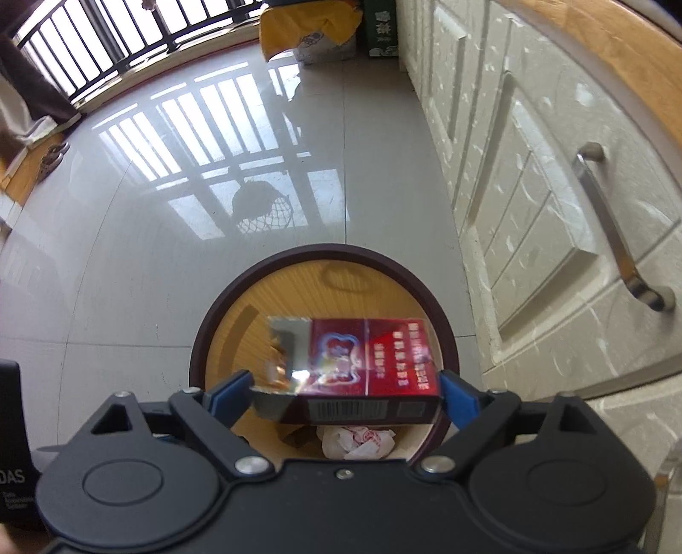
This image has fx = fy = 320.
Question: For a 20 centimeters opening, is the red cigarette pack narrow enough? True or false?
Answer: true

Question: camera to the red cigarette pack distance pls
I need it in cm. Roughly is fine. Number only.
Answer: 13

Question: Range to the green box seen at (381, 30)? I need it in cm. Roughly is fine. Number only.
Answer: 80

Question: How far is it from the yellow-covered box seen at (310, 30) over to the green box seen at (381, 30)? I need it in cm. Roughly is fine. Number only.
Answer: 25

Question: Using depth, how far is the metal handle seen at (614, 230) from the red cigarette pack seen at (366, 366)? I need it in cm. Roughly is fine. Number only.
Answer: 13

